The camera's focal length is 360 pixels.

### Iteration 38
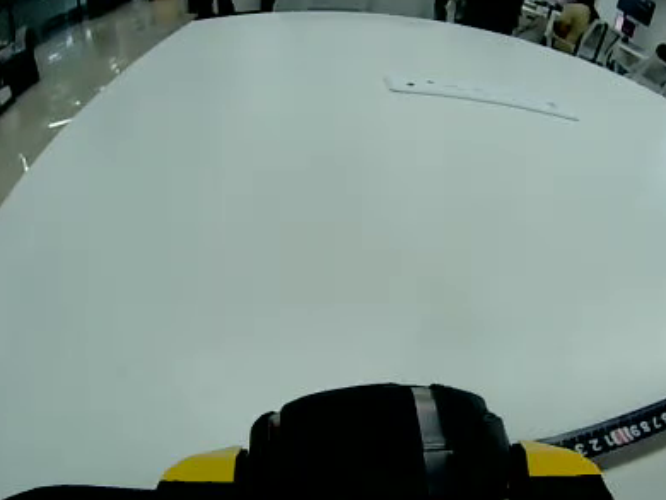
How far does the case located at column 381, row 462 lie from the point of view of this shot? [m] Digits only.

0.076

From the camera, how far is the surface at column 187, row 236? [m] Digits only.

0.234

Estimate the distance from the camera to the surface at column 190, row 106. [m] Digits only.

0.377


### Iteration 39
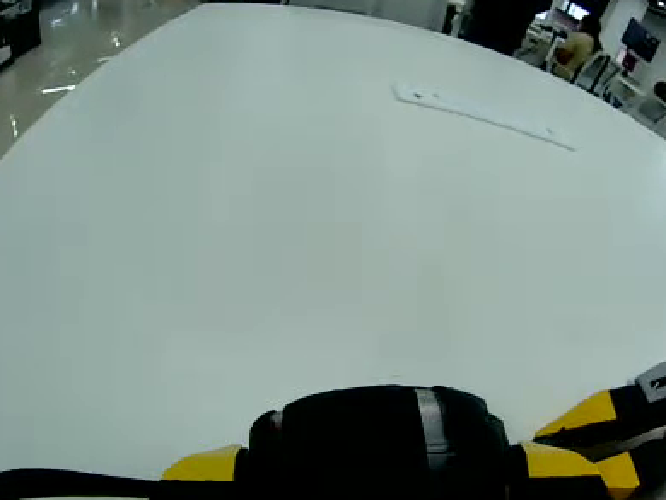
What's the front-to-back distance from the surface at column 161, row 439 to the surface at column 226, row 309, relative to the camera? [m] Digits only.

0.053

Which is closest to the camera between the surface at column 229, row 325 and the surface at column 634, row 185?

surface at column 229, row 325

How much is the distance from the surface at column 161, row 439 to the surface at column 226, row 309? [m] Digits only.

0.078

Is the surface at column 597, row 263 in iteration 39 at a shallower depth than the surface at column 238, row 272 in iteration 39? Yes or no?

no

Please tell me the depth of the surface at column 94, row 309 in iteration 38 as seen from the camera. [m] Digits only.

0.192

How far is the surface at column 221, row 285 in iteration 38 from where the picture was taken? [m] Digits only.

0.207

